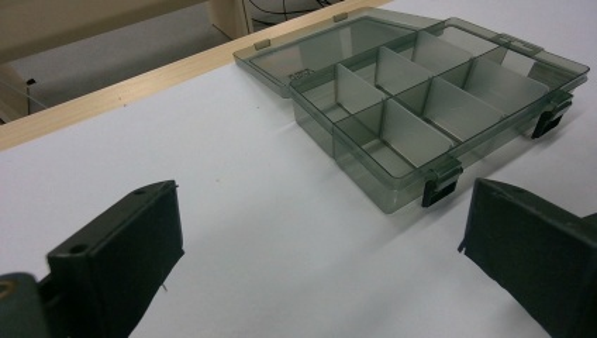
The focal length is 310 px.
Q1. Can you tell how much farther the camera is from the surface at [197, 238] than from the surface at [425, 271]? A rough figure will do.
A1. 0.03 m.

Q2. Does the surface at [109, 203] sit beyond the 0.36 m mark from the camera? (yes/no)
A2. No.

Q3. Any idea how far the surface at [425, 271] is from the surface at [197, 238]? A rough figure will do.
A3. 0.15 m.

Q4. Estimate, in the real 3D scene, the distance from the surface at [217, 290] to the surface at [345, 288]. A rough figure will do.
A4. 0.08 m.

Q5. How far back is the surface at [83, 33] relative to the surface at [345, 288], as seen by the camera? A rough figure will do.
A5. 1.11 m.

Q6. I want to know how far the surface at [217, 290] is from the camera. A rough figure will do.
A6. 0.19 m.

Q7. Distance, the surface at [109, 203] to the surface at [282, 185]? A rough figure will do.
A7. 0.14 m.

